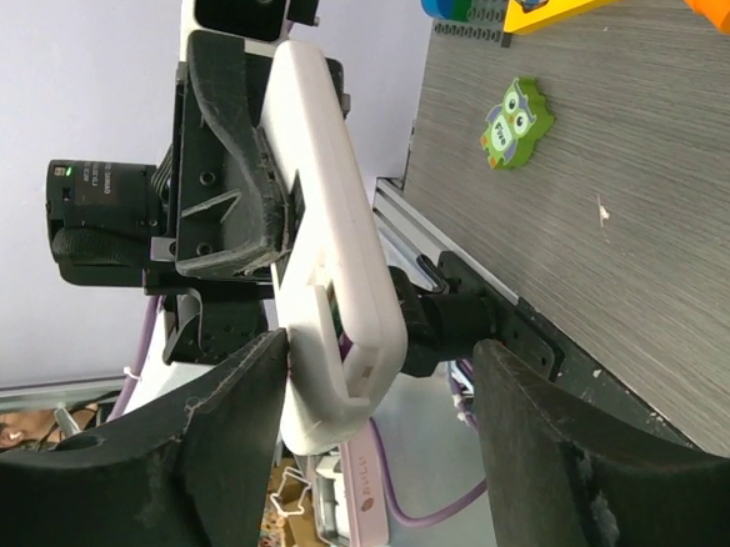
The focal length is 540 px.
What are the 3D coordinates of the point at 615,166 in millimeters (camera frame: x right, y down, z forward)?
(173, -73, 364)

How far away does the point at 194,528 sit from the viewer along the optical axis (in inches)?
3.13

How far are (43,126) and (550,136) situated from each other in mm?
518

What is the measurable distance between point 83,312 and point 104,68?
30.2 centimetres

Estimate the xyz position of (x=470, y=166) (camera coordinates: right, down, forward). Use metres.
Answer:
(0.106, -0.106, 0.535)

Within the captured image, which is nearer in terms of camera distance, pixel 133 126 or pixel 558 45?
pixel 558 45

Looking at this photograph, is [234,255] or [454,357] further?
[454,357]

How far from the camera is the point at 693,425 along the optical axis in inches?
12.36

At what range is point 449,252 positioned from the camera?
564mm

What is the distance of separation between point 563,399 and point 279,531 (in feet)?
13.17

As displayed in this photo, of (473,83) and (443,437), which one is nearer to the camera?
(473,83)

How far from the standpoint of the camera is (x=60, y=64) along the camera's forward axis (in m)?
0.57

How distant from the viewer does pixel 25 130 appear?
0.59 meters

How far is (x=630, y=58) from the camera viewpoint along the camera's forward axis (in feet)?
1.15

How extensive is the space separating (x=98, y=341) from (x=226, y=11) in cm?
59.2

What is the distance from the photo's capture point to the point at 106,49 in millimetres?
575

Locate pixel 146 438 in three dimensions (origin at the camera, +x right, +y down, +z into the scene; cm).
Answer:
(-3.0, 2.3, 7.6)

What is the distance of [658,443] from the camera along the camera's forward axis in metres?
0.07

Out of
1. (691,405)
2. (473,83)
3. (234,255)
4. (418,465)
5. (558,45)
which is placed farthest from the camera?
(418,465)

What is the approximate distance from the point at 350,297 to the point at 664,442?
0.225 ft

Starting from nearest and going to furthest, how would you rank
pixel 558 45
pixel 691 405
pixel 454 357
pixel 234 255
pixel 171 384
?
pixel 234 255
pixel 691 405
pixel 171 384
pixel 558 45
pixel 454 357

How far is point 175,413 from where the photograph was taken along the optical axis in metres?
0.09

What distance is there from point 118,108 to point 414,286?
0.39 meters
